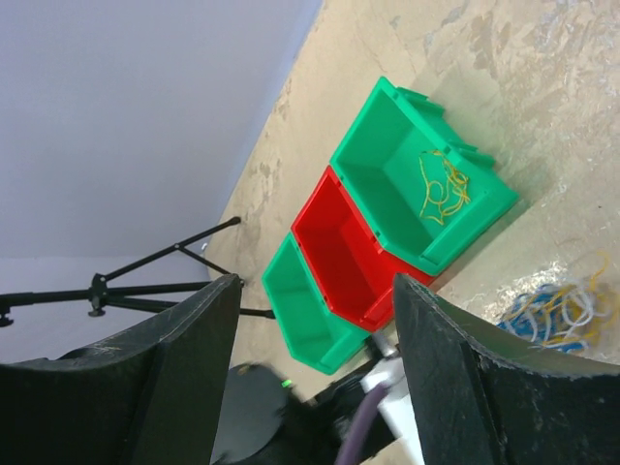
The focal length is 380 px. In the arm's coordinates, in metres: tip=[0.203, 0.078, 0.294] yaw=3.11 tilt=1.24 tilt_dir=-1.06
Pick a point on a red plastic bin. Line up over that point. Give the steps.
Red plastic bin: at (354, 271)
Going straight down, the gripper lands at: (607, 273)
Offset right in the picture ~ -0.289 m
Offset up in the picture ~ -0.003 m
Picture right, in the arm's axes = (cos(yaw), sin(yaw)) = (cos(3.11), sin(3.11)) = (-1.000, 0.032)
Picture up, in the arm's axes = (-sin(yaw), cos(yaw)) = (-0.032, -1.000)
Move = offset right * picture right + offset up * picture up = -0.289 * (-1.000, 0.032) + (-0.003) * (-0.032, -1.000) = (0.289, -0.006) m
New position = tip + move = (0.203, 0.078) + (0.289, -0.006) = (0.492, 0.072) m
Distance to move = sqrt(0.289**2 + (-0.006)**2) = 0.289 m
Lined up before the move (within 0.02 m)? 0.289 >= 0.02, so no
